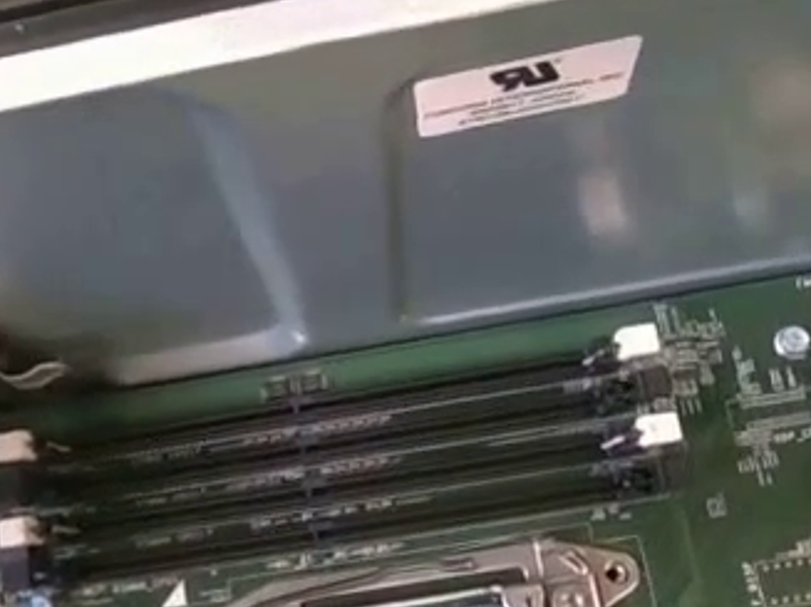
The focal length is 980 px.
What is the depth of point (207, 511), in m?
0.237
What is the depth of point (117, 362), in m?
0.239
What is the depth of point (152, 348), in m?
0.232
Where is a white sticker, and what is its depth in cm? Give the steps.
Pixel: (591, 75)
Endpoints: (418, 110), (634, 65)
Span in pixels = √((634 − 418)² + (110 − 65)²) = 221 px
True span ≈ 3.0 cm
Depth = focal length × true span ÷ span in pixels = 980 × 3.0 ÷ 221 = 13.3 cm
